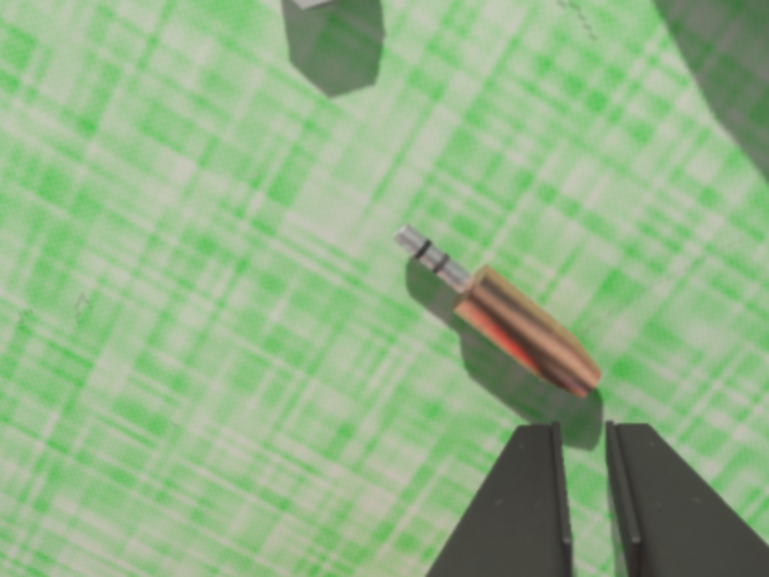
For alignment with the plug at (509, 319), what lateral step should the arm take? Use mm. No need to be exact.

12 millimeters to the left

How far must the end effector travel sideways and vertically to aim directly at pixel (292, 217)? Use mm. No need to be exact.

47 millimeters to the left / 36 millimeters up

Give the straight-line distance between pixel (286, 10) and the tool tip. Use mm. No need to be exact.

81 millimeters

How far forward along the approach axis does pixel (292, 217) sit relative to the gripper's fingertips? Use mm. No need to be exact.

6 millimeters

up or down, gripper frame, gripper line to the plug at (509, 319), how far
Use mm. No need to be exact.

23 millimeters up

